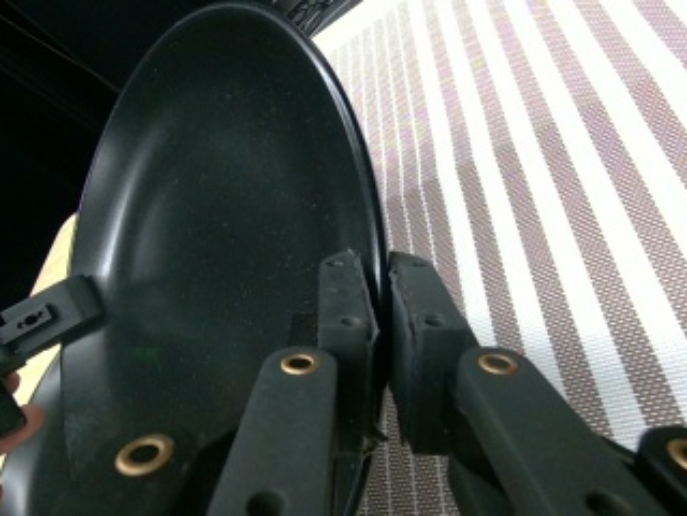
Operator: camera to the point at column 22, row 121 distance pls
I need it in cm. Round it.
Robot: Estimated at 145 centimeters.
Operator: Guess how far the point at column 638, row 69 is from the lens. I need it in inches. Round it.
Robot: 9 inches from the camera.
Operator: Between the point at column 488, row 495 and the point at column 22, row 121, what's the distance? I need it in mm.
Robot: I'd say 1796 millimeters.
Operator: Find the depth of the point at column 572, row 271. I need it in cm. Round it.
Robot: The depth is 21 centimeters.
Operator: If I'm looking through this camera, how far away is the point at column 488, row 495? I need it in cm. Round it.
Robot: About 7 centimeters from the camera.
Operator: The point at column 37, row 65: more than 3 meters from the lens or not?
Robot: No
